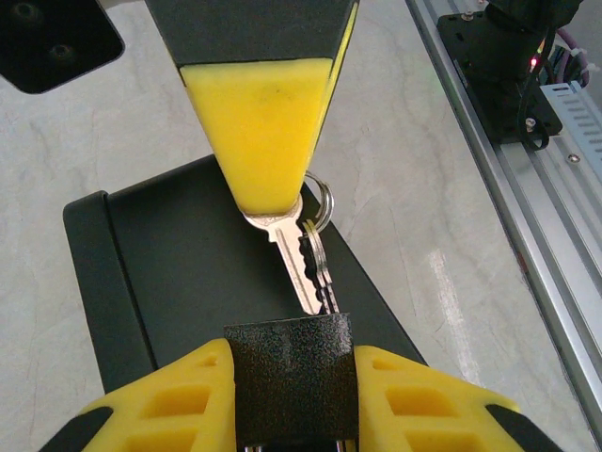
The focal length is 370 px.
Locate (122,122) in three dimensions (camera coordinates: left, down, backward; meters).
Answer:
(0.188, -0.114, -0.399)

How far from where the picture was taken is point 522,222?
31.9cm

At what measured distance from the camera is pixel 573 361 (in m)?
0.263

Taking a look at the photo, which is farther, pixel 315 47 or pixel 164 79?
pixel 164 79

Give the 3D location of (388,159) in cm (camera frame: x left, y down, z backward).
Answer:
(-9.0, -6.6, -35.8)

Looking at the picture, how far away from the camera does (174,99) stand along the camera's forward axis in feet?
1.357

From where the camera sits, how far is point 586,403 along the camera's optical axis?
0.251m

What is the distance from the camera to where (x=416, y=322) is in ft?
0.926

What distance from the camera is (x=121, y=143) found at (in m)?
0.386

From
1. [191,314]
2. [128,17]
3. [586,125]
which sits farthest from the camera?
[128,17]

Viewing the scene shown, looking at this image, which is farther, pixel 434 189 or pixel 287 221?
pixel 434 189

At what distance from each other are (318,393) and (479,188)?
1.019 feet

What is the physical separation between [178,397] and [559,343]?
30.0cm

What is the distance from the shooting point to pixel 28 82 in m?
0.133

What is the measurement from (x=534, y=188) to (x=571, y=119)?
0.339 ft

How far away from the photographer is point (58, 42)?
12.7 cm

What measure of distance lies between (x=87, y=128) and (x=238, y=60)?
391 millimetres

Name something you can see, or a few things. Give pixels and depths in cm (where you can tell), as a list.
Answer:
- silver key (293,263): 9.6 cm
- dark box (178,282): 12.0 cm
- ring (322,201)
- small dark grey padlock (292,377): 8.4 cm
- aluminium rail (526,187): 33.5 cm
